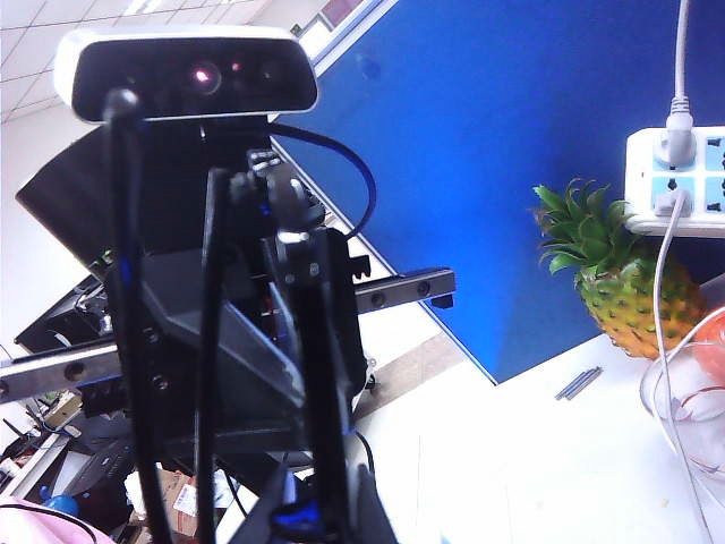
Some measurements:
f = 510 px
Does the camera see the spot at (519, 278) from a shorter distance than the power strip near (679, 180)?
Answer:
no
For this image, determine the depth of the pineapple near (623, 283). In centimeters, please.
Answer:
49.3 cm, roughly.
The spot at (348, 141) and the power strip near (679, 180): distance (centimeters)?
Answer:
31.7 cm
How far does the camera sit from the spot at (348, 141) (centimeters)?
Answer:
Close to 55.0 cm.
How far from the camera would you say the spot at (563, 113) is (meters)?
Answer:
Close to 0.504 m.
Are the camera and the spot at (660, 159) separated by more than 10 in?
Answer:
yes
